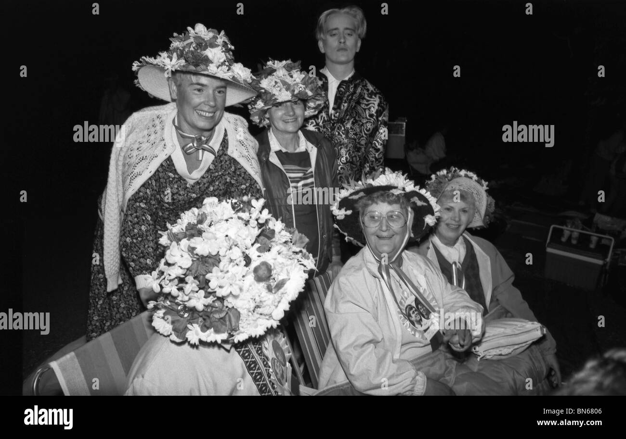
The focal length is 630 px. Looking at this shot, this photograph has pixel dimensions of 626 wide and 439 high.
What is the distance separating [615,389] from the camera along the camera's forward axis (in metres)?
1.41

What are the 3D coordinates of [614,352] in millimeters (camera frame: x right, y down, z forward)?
(722, 318, 1508)

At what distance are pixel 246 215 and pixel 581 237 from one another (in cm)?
337

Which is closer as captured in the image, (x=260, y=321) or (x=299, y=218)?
(x=260, y=321)

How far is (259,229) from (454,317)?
107cm

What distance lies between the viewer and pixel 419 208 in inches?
128

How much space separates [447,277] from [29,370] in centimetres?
260

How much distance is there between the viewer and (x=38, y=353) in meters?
4.06

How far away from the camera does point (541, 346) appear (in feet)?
11.1

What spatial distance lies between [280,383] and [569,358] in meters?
2.14

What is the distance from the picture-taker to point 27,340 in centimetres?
416

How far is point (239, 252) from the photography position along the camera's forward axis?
2529mm

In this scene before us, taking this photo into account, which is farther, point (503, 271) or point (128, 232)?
point (503, 271)

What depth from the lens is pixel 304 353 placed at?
3.31 meters

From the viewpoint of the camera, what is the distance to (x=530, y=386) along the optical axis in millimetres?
3188

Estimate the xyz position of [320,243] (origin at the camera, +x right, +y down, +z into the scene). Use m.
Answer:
(0.04, 0.14, 3.79)

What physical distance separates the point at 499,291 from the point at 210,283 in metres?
1.92

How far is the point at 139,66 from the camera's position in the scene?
10.6 feet

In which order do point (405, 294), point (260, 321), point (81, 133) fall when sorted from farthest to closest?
point (81, 133) > point (405, 294) > point (260, 321)

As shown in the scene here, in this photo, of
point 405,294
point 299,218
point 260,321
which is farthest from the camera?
point 299,218

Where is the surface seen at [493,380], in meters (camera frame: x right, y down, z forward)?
(0.89, 0.79, 3.10)

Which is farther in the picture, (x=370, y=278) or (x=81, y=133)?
(x=81, y=133)
